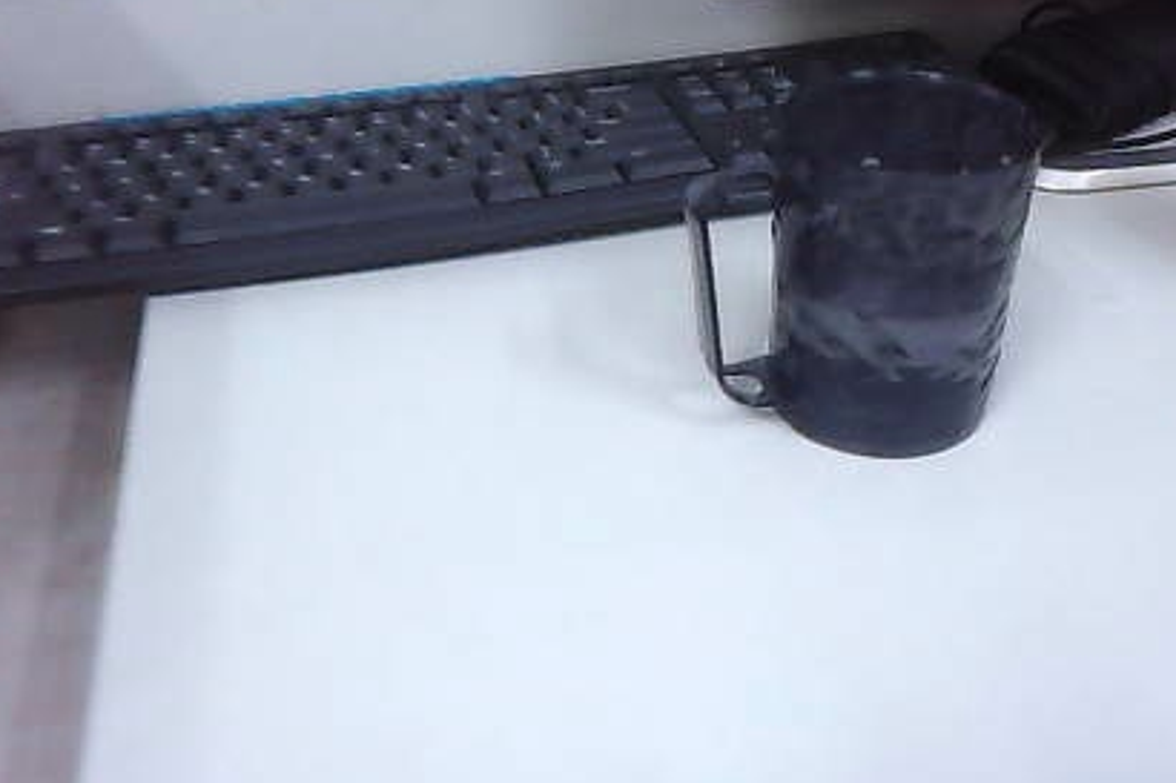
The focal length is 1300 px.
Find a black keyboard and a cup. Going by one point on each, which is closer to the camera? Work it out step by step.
Black keyboard: at (377, 179), depth: about 51.1 cm
Cup: at (919, 331), depth: about 37.8 cm
Comparison: 37.8 < 51.1
Closer: cup
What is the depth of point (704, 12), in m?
0.624
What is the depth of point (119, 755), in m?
0.305
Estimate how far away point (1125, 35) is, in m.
0.615
